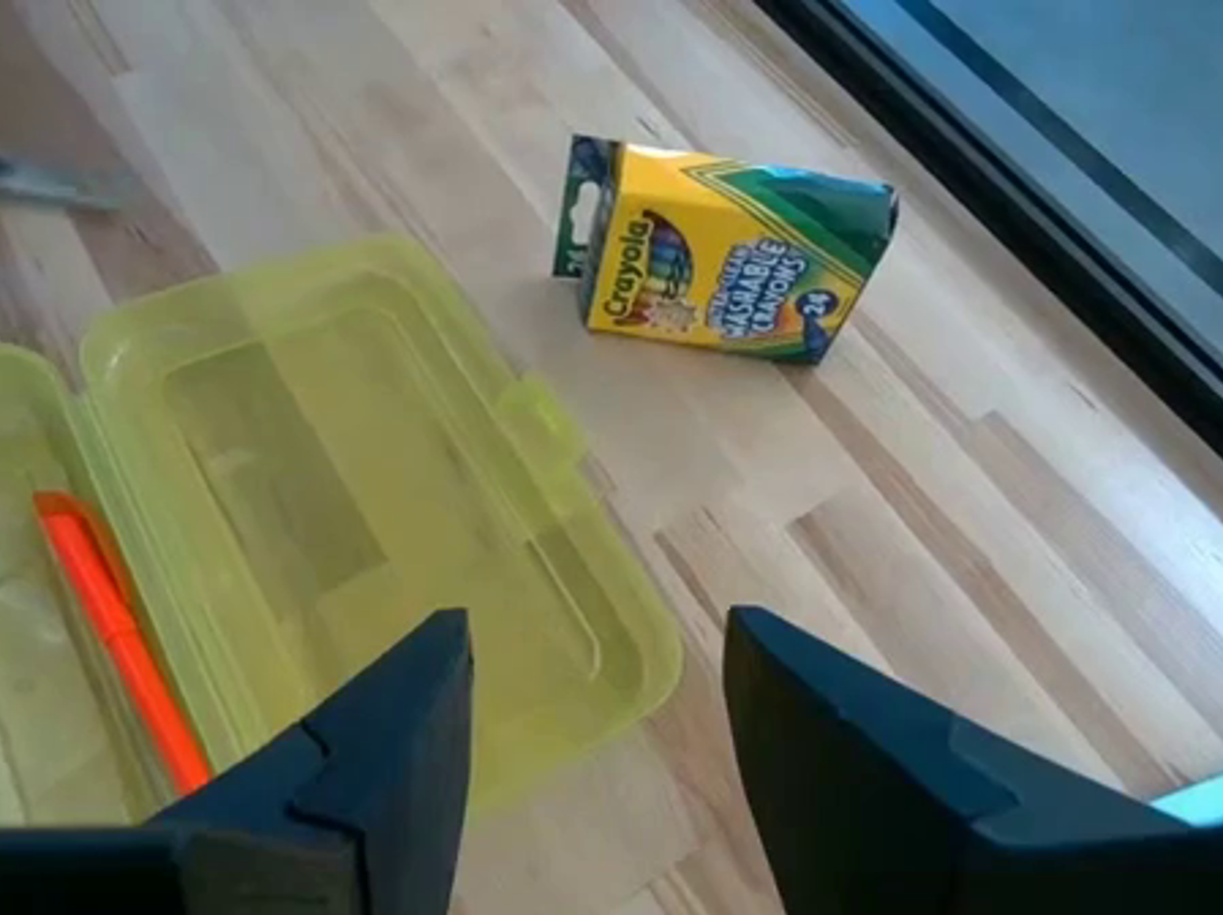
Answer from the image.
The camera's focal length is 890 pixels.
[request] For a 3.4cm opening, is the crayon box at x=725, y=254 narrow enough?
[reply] No
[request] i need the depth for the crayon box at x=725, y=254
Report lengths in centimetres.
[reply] 32.1cm
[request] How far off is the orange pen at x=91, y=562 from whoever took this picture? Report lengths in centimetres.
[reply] 30.4cm
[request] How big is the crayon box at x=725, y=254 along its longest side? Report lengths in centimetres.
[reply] 12.1cm
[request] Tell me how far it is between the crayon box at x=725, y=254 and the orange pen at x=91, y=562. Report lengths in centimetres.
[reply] 25.0cm
